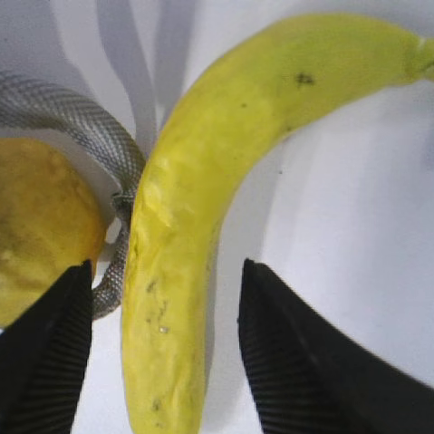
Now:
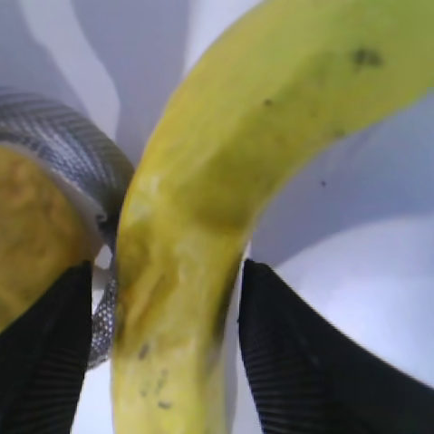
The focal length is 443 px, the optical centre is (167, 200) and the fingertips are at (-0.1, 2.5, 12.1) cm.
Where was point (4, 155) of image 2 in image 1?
[42, 145]
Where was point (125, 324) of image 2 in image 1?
[137, 266]
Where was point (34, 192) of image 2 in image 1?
[66, 174]
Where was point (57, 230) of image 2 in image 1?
[83, 201]
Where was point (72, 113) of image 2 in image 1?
[105, 112]
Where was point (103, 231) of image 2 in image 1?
[116, 207]
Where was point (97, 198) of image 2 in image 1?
[117, 177]
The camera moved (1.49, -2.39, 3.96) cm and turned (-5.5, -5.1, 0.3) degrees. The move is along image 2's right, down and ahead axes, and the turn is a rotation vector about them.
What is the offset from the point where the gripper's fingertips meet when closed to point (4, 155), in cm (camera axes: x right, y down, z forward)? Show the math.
Match in image 1: (42, 145)
Lens distortion: small
Corrected for the turn = (42, 145) rotated by (5.5, 5.1, -0.3) degrees = (82, 103)
Disparity in x = 82 - 4 = 78 px
Pixels from centre = 82 - 167 = -85 px
Depth = (focal length * move right - pixels from centre * move ahead) / disparity = (443 * 1.49 - (-85) * 3.96) / 78 = (660.07 - (-336.6)) / 78 = 996.67 / 78 = 12.8 cm
Right of the camera = (x - centre x) * depth / focal length = (4 - 167) * 12.8 / 443 = -4.7 cm
Down from the camera = (y - centre y) * depth / focal length = (155 - 200) * 12.8 / 443 = -1.3 cm
Offset = (right, down, depth) - fingertips = (-4.7, -1.3, 12.8) - (-0.1, 2.5, 12.1) = (-4.6, -3.8, 0.7) cm
Is that point where the fingertips would close? no
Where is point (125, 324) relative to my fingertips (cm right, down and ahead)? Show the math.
Match in image 1: (137, 266)
Lens distortion: small
Corrected for the turn = (137, 266) rotated by (5.5, 5.1, -0.3) degrees = (177, 223)
Disparity in y = 223 - 324 = -101 px
Pixels from centre = 223 - 200 = 23 px
Depth = (focal length * move down - pixels from centre * move ahead) / disparity = (443 * (-2.39) - 23 * 3.96) / (-101) = (-1058.77 - 91.08) / (-101) = -1149.85 / (-101) = 11.4 cm
Right of the camera = (x - centre x) * depth / focal length = (125 - 167) * 11.4 / 443 = -1.1 cm
Down from the camera = (y - centre y) * depth / focal length = (324 - 200) * 11.4 / 443 = 3.2 cm
Offset = (right, down, depth) - fingertips = (-1.1, 3.2, 11.4) - (-0.1, 2.5, 12.1) = (-1.0, 0.7, -0.7) cm
Is that point where the fingertips would close? yes
